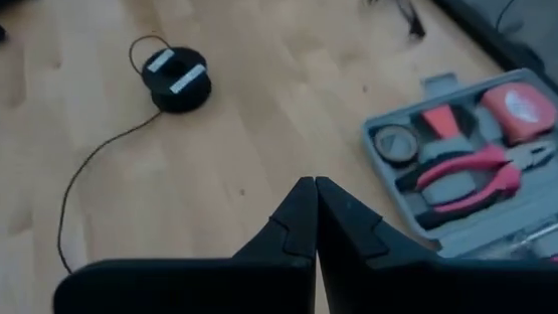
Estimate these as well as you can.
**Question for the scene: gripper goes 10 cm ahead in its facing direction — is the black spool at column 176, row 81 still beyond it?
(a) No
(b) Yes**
(b)

